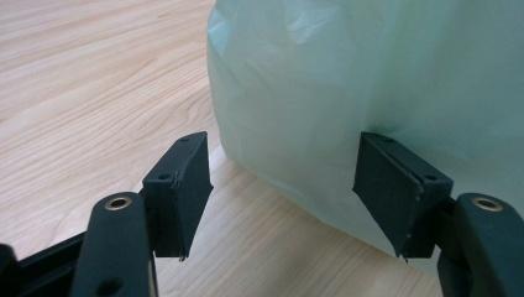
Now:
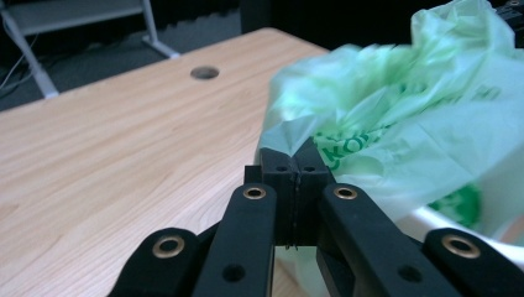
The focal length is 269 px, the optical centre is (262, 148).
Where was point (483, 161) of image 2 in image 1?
out of view
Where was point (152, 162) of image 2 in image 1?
[130, 49]
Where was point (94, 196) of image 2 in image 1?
[51, 80]
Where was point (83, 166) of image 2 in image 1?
[39, 48]
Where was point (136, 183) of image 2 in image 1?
[108, 69]
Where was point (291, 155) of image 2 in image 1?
moved
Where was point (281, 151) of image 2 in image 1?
moved
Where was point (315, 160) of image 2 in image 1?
on the gripper
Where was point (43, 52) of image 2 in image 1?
out of view
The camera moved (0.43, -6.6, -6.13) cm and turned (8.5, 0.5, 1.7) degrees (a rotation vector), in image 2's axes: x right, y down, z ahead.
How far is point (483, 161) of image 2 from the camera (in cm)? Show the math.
Same point in image 1: out of view, so can't triangulate
Depth by eye ≈ 10.3 cm
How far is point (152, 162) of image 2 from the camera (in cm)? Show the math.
Same point in image 1: (130, 49)
Lens distortion: small
Corrected for the turn = (130, 49) rotated by (-8.5, -0.5, -1.7) degrees = (130, 96)
Disparity in y = 96 − 162 = -66 px
Pixels from centre = 96 − 148 = -52 px
Depth = (focal length × move down − pixels from centre × move ahead) ÷ disparity = (269 × (-6.6) − (-52) × (-6.13)) ÷ (-66) = (-1775.4 − 318.76) ÷ (-66) = -2094.16 ÷ (-66) = 31.7 cm
